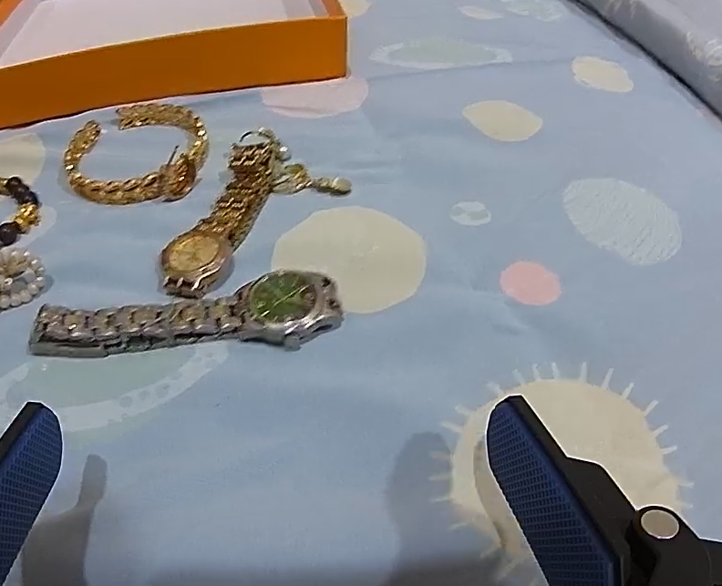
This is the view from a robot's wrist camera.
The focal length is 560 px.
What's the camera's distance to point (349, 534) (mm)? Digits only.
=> 123
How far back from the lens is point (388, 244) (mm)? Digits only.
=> 181
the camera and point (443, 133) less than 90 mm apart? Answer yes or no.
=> no
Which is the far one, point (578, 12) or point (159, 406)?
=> point (578, 12)
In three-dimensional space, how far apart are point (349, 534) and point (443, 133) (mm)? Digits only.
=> 160
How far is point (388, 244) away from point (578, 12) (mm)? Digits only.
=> 269
